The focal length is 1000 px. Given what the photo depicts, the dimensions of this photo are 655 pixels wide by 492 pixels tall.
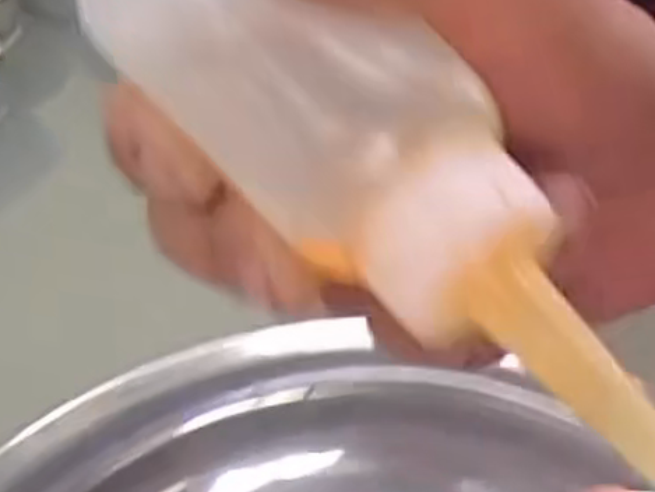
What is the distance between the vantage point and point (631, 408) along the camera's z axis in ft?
0.464

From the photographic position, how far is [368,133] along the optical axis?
0.157 meters

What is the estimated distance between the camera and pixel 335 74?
159mm

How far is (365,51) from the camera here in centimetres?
16.0

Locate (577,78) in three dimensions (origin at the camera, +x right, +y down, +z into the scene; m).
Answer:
(0.049, -0.033, 0.191)

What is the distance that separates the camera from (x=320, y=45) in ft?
0.523

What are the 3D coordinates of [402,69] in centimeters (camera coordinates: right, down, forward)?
(1.2, -2.8, 16.0)

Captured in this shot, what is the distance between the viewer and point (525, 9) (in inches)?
7.20

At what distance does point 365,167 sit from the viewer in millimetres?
157

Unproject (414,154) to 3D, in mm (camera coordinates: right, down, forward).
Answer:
(13, -14, 153)

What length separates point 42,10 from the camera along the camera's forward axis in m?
0.567

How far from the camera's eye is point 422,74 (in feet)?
0.526
